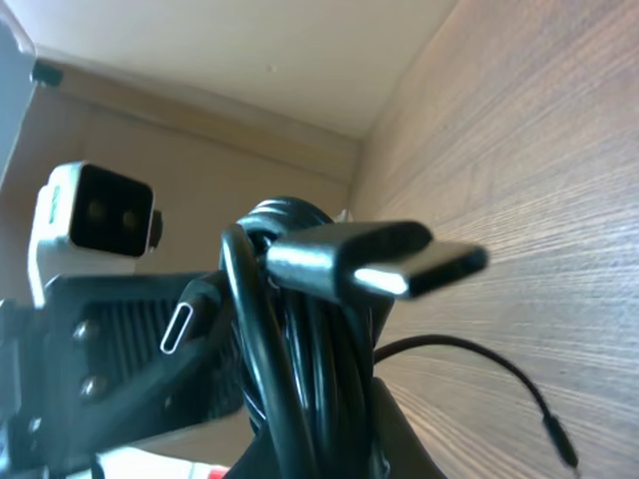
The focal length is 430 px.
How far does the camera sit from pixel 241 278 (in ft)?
0.284

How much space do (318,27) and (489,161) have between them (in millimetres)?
455

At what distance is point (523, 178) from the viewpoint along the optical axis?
1.013 feet

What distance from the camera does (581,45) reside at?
28.1 cm

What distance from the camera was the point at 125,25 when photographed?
2.673ft

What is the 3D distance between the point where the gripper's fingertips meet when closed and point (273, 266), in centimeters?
3.3

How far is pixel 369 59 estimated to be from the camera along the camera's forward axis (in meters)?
0.743

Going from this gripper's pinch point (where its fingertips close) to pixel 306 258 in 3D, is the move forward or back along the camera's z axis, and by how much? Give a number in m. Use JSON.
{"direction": "back", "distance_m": 0.019}

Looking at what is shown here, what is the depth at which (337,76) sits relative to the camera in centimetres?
81.0

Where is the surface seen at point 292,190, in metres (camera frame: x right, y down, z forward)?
(-0.060, -0.110, 0.981)

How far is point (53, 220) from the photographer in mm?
196

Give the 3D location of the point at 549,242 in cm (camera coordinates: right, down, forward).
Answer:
(14.5, 0.2, 26.4)

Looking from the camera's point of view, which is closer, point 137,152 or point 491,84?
point 491,84

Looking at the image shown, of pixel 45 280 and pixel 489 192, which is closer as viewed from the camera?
pixel 45 280

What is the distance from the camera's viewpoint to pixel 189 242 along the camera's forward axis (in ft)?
3.115

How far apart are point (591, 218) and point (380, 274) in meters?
0.223

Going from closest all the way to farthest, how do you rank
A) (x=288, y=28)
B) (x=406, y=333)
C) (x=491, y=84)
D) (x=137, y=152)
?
1. (x=491, y=84)
2. (x=406, y=333)
3. (x=288, y=28)
4. (x=137, y=152)

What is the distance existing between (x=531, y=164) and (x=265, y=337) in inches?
11.35

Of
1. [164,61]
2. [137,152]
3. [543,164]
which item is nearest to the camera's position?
[543,164]

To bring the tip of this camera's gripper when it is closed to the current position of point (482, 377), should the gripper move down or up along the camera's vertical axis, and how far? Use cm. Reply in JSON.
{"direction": "down", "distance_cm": 6.2}

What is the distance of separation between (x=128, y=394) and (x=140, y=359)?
0.013 m

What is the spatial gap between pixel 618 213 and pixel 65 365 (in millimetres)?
259

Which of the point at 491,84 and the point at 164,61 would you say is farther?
the point at 164,61

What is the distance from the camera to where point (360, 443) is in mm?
81

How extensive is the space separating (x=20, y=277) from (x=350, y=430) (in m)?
1.057

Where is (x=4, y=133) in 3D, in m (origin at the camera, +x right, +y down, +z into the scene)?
(-0.684, -0.231, 0.965)

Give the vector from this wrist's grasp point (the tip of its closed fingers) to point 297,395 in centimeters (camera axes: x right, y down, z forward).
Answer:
(-0.8, -0.9, -2.2)
